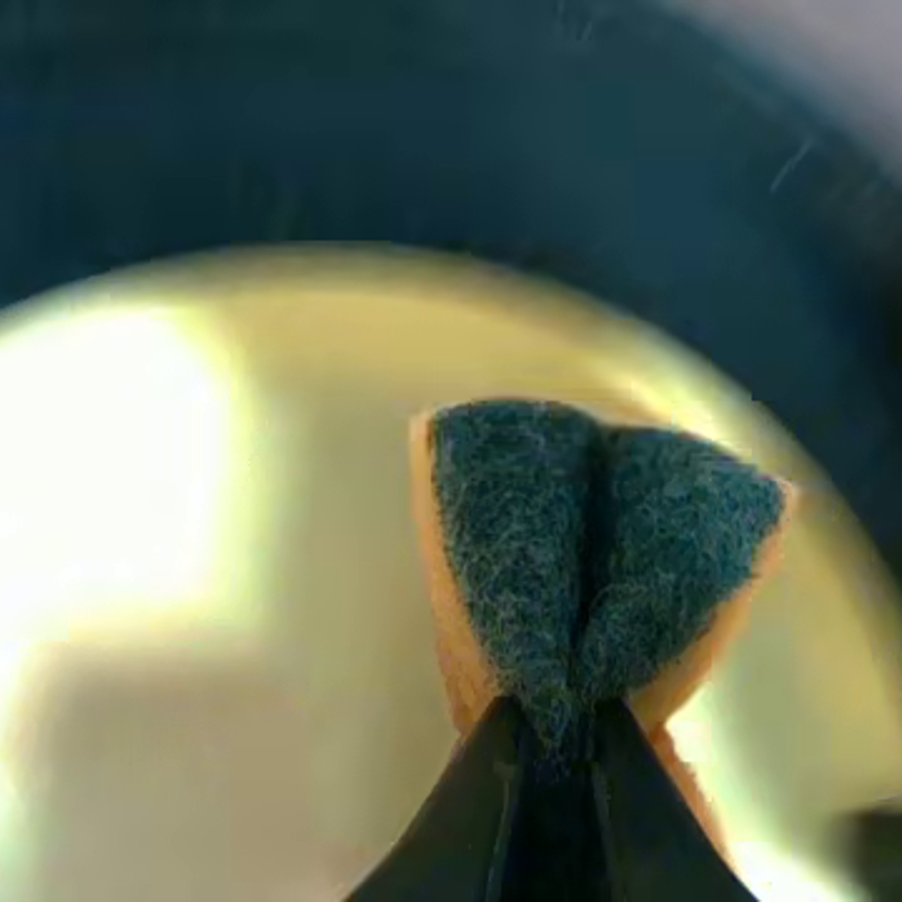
The real-world width of the sponge is close to 3.9 cm.
The sponge lies at roughly 10.2 cm from the camera.
Measured point to point, the yellow plate seen at (96, 702) and the sponge seen at (597, 527) are 7.4 cm apart.
